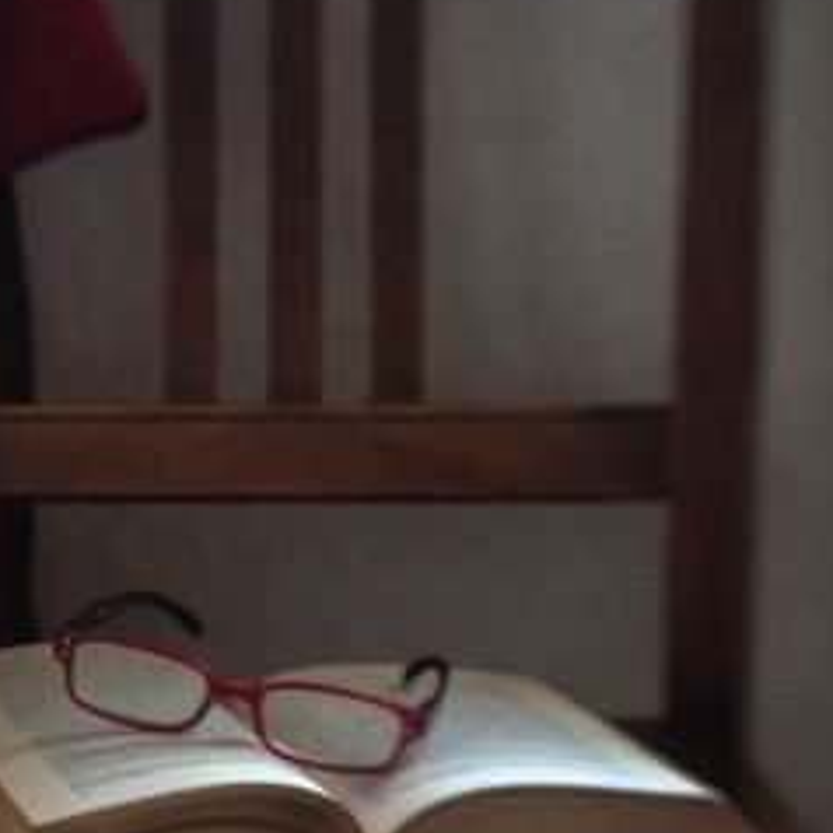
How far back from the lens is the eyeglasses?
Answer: Its depth is about 883 mm.
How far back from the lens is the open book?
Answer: Its depth is about 774 mm.
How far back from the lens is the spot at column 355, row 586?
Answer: Its depth is about 1100 mm.
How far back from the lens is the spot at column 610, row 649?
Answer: Its depth is about 1099 mm.
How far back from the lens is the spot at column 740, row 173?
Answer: Its depth is about 980 mm.
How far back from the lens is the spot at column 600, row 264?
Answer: Its depth is about 1076 mm.
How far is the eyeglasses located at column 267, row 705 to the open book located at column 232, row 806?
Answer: Around 112 mm, point to point.
